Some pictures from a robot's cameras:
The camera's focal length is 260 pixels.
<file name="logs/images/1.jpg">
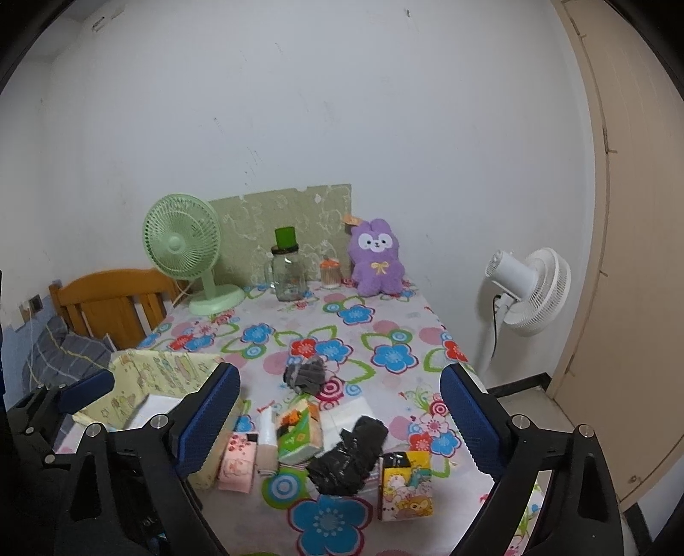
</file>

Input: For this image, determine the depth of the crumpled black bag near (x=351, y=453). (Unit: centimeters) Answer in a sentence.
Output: Measured from the camera, the crumpled black bag near (x=351, y=453) is 22.0 centimetres away.
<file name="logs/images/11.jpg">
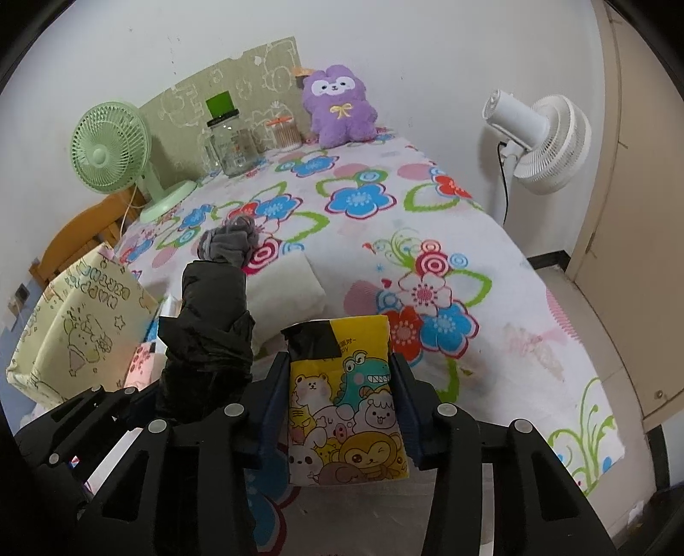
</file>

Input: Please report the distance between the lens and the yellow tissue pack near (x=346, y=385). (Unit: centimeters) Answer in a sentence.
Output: The range from the camera to the yellow tissue pack near (x=346, y=385) is 10.0 centimetres.
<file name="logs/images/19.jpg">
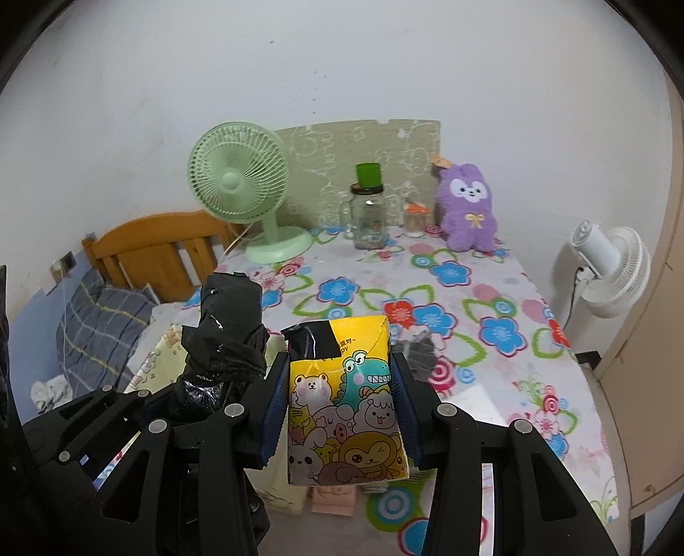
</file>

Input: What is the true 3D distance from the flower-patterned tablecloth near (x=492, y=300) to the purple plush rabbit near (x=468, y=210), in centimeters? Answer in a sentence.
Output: The vector from the flower-patterned tablecloth near (x=492, y=300) to the purple plush rabbit near (x=468, y=210) has a length of 22.3 centimetres.
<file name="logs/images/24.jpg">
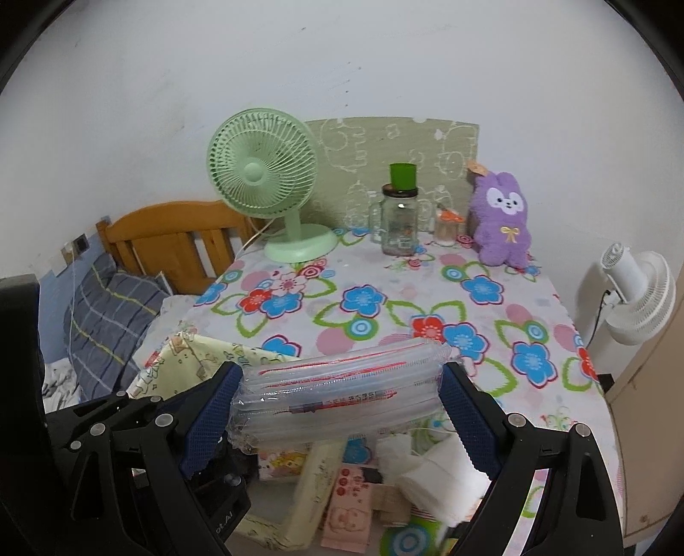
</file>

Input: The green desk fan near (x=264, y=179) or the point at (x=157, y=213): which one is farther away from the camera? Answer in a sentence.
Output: Measured from the camera, the farther of the green desk fan near (x=264, y=179) and the point at (x=157, y=213) is the point at (x=157, y=213).
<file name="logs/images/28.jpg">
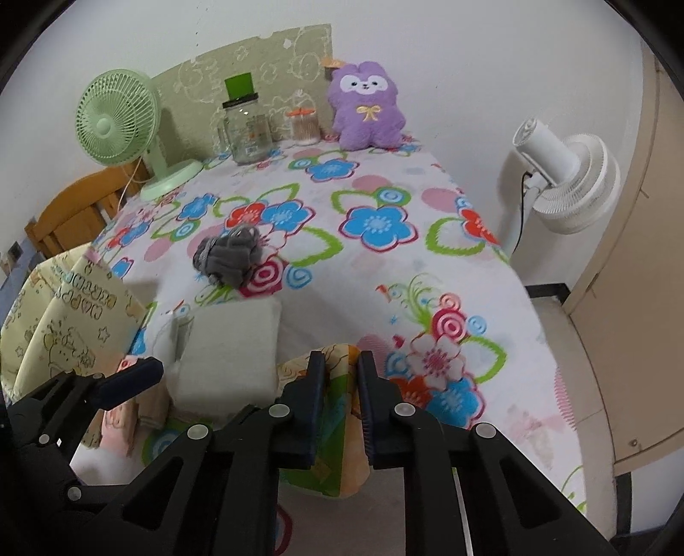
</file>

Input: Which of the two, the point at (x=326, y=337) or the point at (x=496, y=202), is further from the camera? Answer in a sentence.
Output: Depth comparison of the point at (x=326, y=337) and the point at (x=496, y=202): the farther is the point at (x=496, y=202).
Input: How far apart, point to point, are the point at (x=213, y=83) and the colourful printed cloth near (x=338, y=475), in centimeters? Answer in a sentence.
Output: Measured point to point, the point at (x=213, y=83) and the colourful printed cloth near (x=338, y=475) are 72.0 centimetres apart.
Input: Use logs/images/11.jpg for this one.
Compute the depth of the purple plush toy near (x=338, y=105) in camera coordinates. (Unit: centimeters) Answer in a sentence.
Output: The distance between the lens and the purple plush toy near (x=338, y=105) is 42.6 centimetres.
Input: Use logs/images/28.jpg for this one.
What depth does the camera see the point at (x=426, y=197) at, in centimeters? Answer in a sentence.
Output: The point at (x=426, y=197) appears at a camera distance of 30.3 centimetres.
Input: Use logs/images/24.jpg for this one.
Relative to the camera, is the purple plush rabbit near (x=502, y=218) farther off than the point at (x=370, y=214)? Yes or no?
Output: no
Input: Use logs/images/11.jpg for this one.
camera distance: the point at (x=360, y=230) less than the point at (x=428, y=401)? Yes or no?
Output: no
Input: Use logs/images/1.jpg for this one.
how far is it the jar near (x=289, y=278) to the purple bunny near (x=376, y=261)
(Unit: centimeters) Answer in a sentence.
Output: The estimated distance from the purple bunny near (x=376, y=261) to the jar near (x=289, y=278) is 22.9 centimetres.
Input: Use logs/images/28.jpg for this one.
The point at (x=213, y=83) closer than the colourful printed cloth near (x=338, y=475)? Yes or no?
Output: no
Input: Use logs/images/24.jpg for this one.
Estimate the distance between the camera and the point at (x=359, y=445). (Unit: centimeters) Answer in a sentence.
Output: Seen from the camera, the point at (x=359, y=445) lies at a depth of 24.3 centimetres.
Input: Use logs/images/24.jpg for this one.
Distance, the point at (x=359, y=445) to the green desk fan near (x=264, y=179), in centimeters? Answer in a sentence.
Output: The straight-line distance between the point at (x=359, y=445) and the green desk fan near (x=264, y=179) is 42.0 centimetres.
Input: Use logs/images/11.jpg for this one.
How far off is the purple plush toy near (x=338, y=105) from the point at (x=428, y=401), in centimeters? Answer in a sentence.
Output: distance from the point at (x=428, y=401) to the purple plush toy near (x=338, y=105) is roughly 53.6 centimetres
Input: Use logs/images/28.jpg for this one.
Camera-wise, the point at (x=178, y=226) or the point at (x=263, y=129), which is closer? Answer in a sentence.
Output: The point at (x=178, y=226) and the point at (x=263, y=129) differ in depth, and the closer of them is the point at (x=178, y=226).
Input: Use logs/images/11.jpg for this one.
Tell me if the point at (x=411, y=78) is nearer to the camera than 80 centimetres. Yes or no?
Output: yes
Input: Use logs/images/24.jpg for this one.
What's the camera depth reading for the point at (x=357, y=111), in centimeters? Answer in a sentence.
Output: Along the camera's viewing axis, the point at (x=357, y=111) is 50.0 centimetres out.
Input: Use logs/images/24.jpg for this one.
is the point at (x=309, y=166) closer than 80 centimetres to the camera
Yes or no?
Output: yes
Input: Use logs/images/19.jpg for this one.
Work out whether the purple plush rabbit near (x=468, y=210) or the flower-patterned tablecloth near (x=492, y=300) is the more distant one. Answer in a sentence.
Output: Out of the purple plush rabbit near (x=468, y=210) and the flower-patterned tablecloth near (x=492, y=300), the one further from the camera is the purple plush rabbit.
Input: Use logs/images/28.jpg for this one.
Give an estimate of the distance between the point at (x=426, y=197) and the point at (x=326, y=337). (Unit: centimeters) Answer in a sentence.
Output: The vector from the point at (x=426, y=197) to the point at (x=326, y=337) has a length of 22.4 centimetres.
